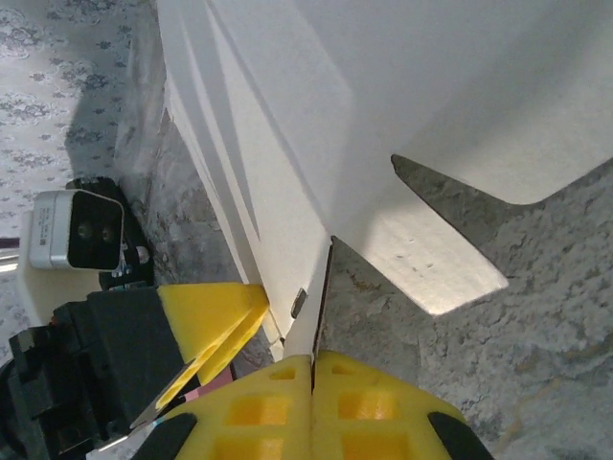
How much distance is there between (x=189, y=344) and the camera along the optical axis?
155 mm

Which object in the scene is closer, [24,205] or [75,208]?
[75,208]

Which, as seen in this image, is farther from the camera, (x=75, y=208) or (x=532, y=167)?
(x=75, y=208)

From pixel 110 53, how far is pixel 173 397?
41.3 cm

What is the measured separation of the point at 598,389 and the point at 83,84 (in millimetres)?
548

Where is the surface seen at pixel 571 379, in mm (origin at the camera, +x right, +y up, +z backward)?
(68, -38, -96)

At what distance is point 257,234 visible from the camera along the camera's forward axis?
20.5 cm

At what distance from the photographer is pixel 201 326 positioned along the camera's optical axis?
0.160 metres

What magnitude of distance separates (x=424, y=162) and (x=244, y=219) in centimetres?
11.5

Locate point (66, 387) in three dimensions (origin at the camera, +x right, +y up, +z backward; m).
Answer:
(-0.104, -0.067, -0.159)

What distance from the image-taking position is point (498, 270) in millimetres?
107

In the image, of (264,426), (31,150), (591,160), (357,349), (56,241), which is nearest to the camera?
(264,426)

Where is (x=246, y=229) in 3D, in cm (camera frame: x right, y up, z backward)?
(-3.4, 0.1, -21.1)

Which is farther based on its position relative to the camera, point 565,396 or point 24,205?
point 24,205

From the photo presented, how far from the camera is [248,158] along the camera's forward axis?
18.8cm

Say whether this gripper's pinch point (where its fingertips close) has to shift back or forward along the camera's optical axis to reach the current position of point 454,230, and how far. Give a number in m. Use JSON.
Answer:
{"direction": "forward", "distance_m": 0.022}

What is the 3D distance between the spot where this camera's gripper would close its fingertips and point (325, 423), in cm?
3.3

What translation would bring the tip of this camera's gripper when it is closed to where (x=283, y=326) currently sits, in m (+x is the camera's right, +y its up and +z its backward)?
(-0.015, -0.018, -0.114)

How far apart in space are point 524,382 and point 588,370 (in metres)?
0.018

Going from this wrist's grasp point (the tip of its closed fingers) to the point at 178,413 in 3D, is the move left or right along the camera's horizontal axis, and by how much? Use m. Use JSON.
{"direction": "left", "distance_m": 0.024}

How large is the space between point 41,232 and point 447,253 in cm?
20.1

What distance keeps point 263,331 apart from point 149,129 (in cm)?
25.1

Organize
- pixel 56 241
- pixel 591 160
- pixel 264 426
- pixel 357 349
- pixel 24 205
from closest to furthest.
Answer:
pixel 264 426
pixel 591 160
pixel 357 349
pixel 56 241
pixel 24 205

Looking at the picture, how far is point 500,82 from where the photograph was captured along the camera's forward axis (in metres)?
0.093

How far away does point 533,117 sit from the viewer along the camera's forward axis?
0.289ft

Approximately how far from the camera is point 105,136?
55.6 centimetres

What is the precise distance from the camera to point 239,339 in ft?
0.670
